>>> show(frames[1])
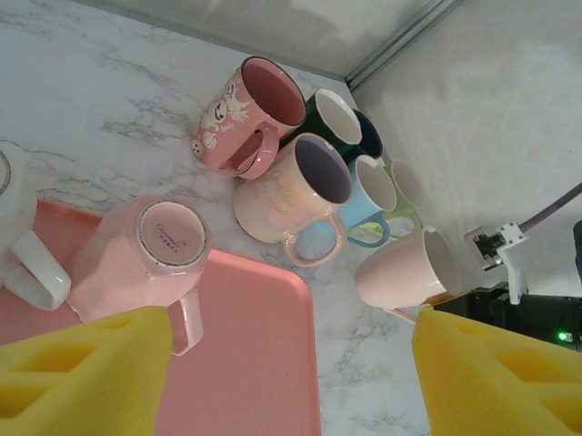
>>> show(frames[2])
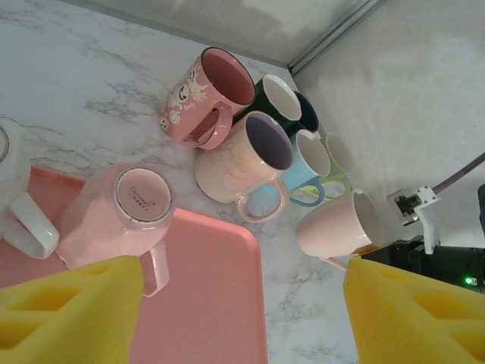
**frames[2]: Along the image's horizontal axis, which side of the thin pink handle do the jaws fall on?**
right

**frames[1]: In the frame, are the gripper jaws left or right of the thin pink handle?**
right

